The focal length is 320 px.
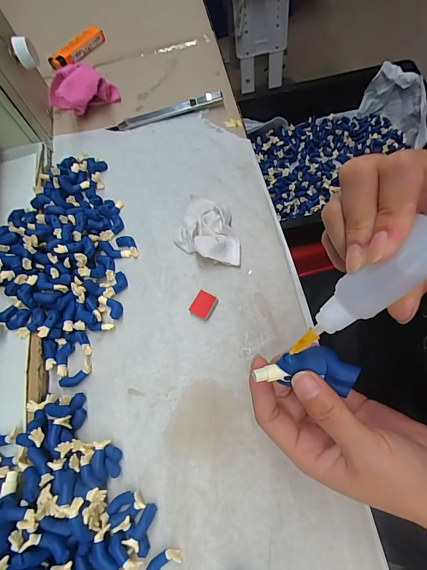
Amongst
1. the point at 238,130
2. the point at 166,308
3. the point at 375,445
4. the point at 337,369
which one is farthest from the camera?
the point at 238,130

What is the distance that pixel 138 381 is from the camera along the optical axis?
259 mm

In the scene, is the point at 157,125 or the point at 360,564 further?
the point at 157,125

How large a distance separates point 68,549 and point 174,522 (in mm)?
68

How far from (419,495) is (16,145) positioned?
46.5 centimetres

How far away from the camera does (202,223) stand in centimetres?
31.3

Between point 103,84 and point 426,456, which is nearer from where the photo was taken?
point 426,456

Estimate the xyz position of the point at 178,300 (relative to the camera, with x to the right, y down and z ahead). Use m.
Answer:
(-0.031, 0.016, 0.288)

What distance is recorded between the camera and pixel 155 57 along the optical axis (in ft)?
1.479

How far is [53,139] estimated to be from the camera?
0.403 metres

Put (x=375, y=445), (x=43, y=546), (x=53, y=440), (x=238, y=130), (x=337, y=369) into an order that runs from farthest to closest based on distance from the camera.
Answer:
(x=238, y=130) → (x=53, y=440) → (x=43, y=546) → (x=337, y=369) → (x=375, y=445)

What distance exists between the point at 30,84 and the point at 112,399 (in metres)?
0.362

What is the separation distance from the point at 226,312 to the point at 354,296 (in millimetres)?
142

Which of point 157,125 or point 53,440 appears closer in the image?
point 53,440

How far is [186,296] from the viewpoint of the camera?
288 mm

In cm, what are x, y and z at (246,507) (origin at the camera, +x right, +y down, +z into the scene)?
(2.3, 15.8, 20.4)

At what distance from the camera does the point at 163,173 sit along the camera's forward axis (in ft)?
1.176

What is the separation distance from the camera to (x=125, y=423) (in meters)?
0.245

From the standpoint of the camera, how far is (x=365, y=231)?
0.472 feet

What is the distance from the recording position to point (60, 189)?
34.4cm

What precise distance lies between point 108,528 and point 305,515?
136mm

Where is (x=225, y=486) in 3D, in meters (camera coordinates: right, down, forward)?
(0.009, 0.147, 0.212)

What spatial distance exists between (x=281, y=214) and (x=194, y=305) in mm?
369
